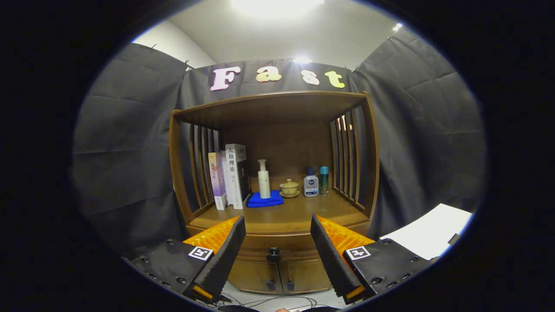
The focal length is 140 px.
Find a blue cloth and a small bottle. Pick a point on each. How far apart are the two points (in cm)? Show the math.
Blue cloth: at (274, 200), depth ≈ 52.2 cm
Small bottle: at (324, 170), depth ≈ 56.9 cm
Difference across the image ≈ 24.2 cm
Depth difference = 56.9 - 52.2 = 4.7 cm
Total distance = √(difference across the image² + depth difference²) = √(24.2² + 4.7²) = 24.7 cm
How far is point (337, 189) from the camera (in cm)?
60.7
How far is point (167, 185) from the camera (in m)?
0.746
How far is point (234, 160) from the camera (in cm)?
47.4
